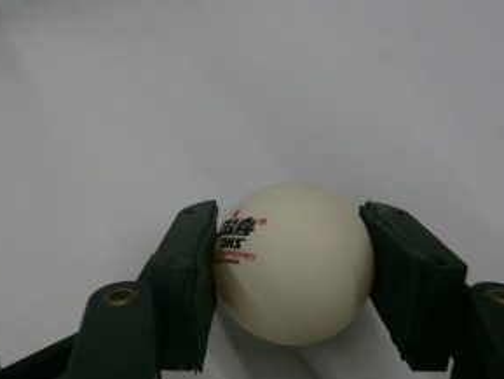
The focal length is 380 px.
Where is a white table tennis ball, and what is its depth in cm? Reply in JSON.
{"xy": [293, 264], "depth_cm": 6.6}
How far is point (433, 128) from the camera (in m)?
0.14
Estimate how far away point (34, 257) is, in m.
0.11
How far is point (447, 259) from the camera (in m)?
0.07
